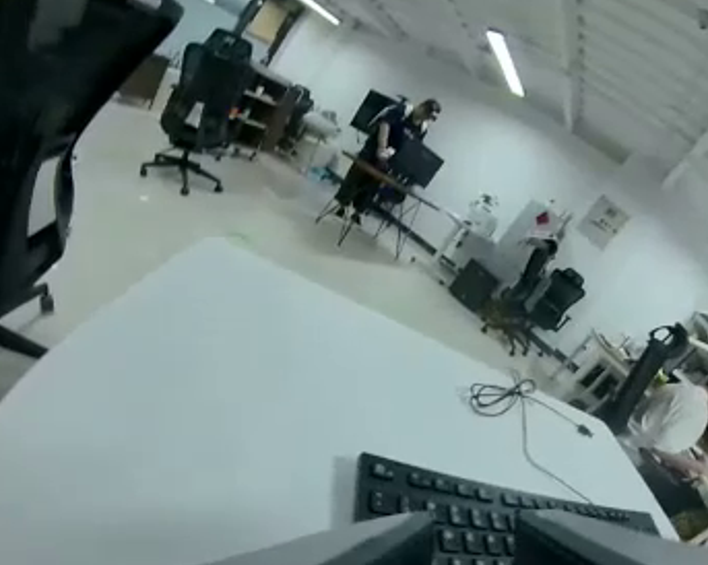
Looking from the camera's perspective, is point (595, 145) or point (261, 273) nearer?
point (261, 273)

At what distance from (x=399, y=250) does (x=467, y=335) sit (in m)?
1.384

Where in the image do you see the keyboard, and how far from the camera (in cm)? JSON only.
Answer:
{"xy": [413, 485], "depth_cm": 17.4}

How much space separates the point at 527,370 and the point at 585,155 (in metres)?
3.058

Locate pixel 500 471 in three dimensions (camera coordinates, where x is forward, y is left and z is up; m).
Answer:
(0.240, -0.134, -0.181)

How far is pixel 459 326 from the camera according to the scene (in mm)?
2649

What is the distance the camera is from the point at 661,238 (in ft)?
8.772

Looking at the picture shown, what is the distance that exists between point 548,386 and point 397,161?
2524 mm

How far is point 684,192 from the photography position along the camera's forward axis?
8.107 ft

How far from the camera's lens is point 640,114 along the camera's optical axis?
2.244m

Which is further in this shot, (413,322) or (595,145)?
(595,145)

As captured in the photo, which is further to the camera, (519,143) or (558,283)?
(519,143)

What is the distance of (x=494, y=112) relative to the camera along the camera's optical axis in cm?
413.3

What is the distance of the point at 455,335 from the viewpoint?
2432 mm

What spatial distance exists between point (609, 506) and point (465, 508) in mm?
283

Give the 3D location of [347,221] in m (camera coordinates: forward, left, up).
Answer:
(3.645, 0.078, 0.674)

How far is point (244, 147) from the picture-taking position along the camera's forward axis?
158.24 inches

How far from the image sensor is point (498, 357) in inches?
97.45
